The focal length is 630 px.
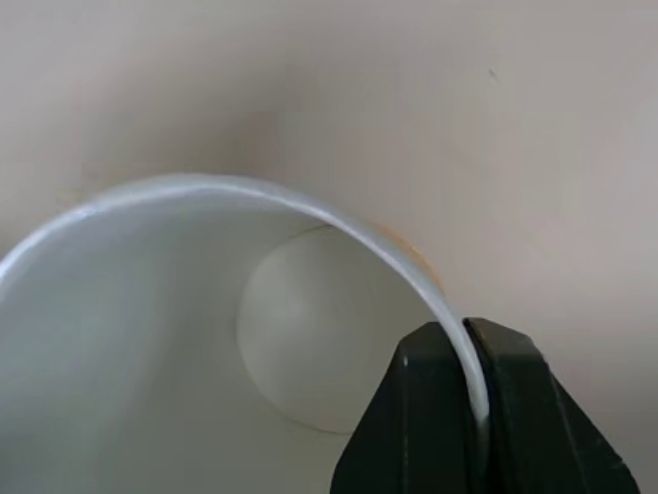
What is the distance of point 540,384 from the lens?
0.225 feet

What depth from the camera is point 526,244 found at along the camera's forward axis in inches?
7.21

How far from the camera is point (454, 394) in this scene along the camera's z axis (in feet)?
0.23

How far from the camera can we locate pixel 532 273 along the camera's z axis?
0.596ft

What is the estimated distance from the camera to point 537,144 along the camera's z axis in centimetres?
18.5

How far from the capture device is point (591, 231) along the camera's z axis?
0.581ft

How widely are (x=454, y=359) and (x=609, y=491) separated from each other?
2.3 centimetres

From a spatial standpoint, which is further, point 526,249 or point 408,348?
point 526,249

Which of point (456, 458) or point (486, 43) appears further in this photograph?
point (486, 43)

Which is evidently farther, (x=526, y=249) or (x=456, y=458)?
(x=526, y=249)

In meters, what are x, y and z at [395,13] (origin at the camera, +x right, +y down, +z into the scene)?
(0.022, -0.074, 0.204)

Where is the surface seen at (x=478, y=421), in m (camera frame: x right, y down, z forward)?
(0.017, 0.020, 0.069)

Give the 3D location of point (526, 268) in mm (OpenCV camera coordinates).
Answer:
(59, 6, 182)

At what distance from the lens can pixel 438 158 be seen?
194mm

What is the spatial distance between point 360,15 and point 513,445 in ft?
0.57

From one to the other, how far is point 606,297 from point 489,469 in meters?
0.12

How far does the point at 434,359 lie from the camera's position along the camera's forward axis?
7.4 centimetres

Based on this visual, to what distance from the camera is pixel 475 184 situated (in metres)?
0.19
